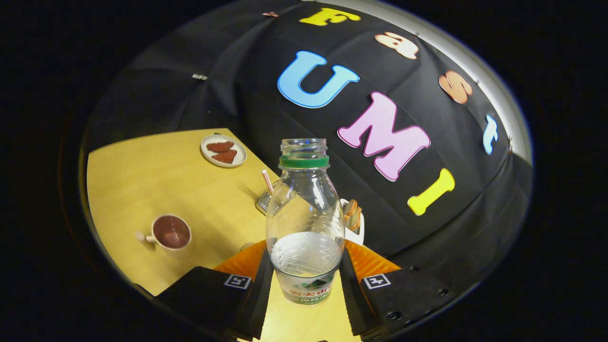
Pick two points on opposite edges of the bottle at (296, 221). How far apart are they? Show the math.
Real size ≈ 5.2 cm
Edge pixels: (267, 221), (344, 221)
Apparent size = 344 − 267 = 77 px
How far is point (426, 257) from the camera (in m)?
0.582
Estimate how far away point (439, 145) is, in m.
0.505
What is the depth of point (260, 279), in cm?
7.2
